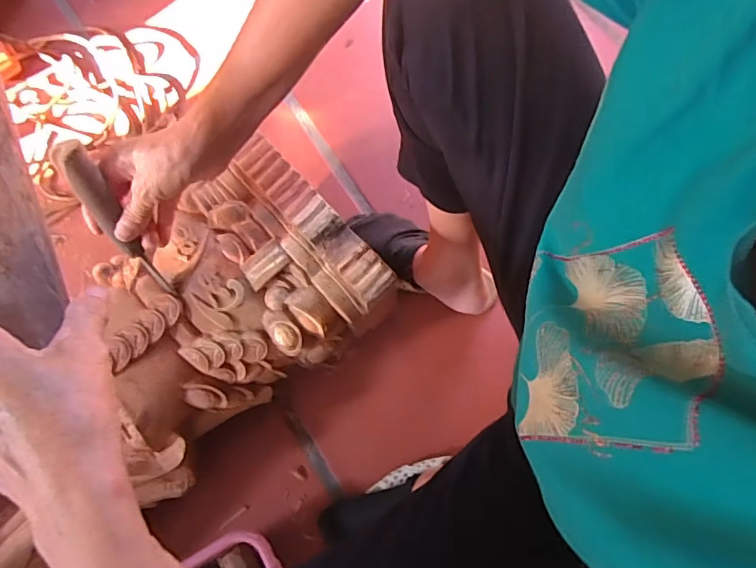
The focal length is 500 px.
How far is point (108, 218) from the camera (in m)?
0.43
